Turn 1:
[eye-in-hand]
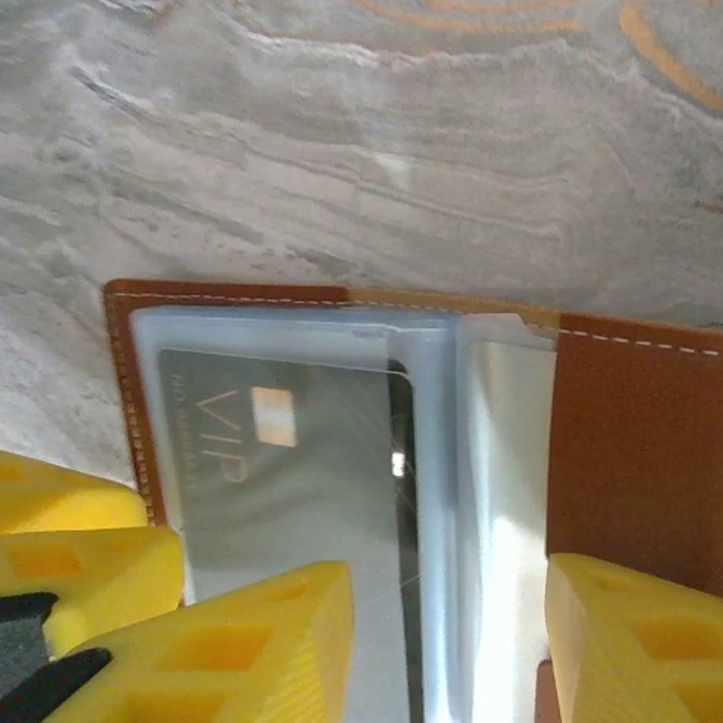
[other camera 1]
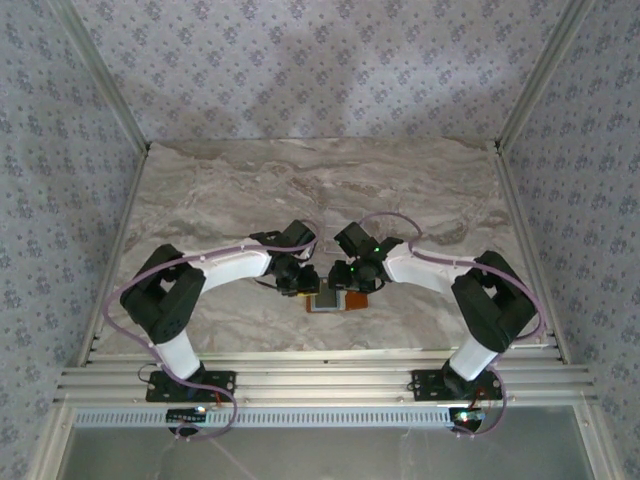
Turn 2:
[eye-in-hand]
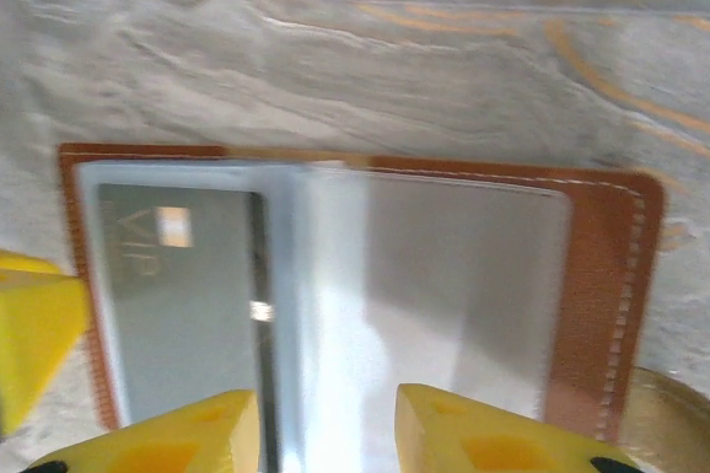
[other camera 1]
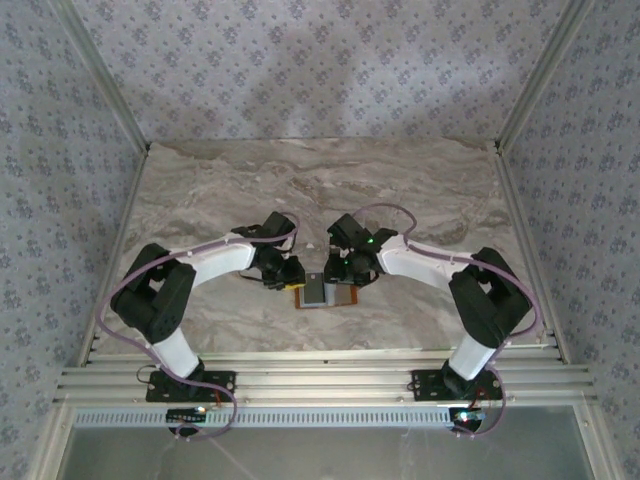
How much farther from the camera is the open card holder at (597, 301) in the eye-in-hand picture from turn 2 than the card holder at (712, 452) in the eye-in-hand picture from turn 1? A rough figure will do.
2 cm.
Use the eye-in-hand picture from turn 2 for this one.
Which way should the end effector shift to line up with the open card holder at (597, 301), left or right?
Right.
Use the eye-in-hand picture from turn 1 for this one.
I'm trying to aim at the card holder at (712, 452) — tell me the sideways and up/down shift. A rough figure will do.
Right by 4 cm, then up by 2 cm.
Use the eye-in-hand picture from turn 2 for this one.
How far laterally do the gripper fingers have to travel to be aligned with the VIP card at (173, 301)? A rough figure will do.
Left by 4 cm.
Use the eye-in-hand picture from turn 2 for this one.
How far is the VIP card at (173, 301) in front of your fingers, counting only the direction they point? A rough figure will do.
5 cm.
